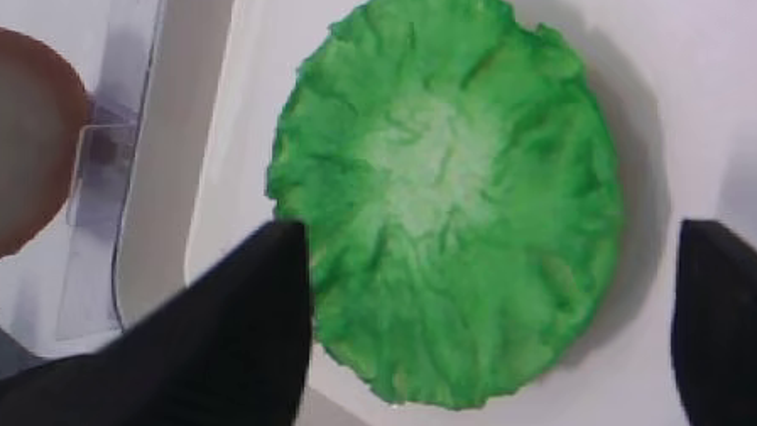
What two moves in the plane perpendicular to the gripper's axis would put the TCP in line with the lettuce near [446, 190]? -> Left 12mm, down 36mm
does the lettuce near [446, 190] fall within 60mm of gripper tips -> No
